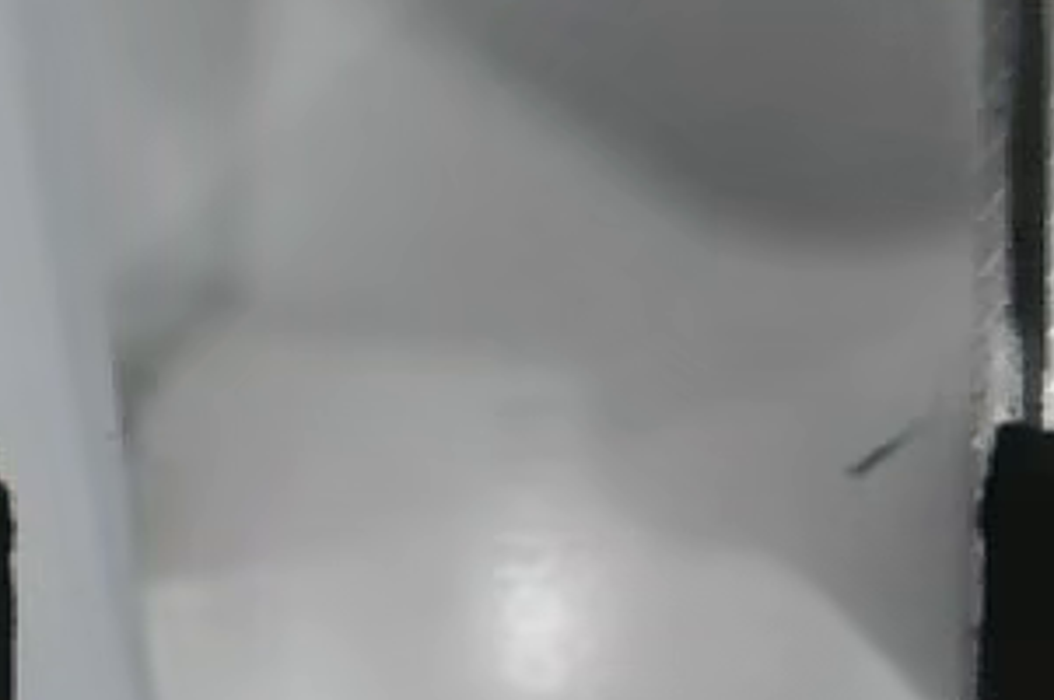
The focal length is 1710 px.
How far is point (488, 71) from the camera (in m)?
0.114
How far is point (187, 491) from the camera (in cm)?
12.4
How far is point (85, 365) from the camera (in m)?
0.164
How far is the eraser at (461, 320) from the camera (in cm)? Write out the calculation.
Physical size ≈ 5.9 cm
Opposite edges: (117, 320), (975, 320)
Apparent size = 975 - 117 = 858 px
Depth = focal length × physical size / apparent size = 1710 × 5.9 / 858 = 11.8 cm
